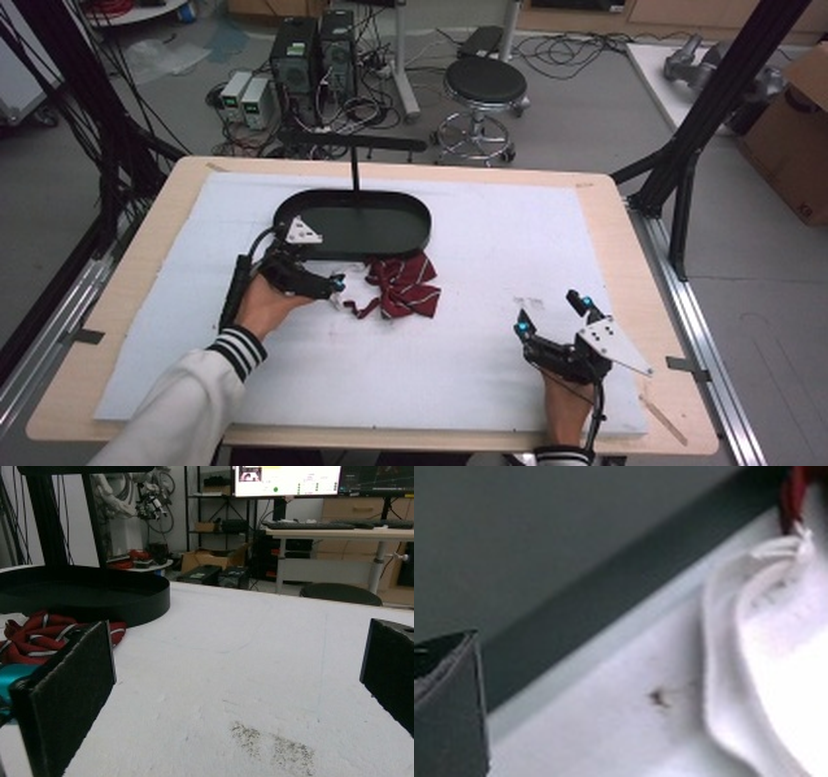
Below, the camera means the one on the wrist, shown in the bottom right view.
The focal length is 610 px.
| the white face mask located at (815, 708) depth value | 150 mm. |
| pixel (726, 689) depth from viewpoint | 150 mm. |
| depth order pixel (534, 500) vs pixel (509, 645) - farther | Pixel (534, 500). |
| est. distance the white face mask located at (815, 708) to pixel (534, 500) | 104 mm. |
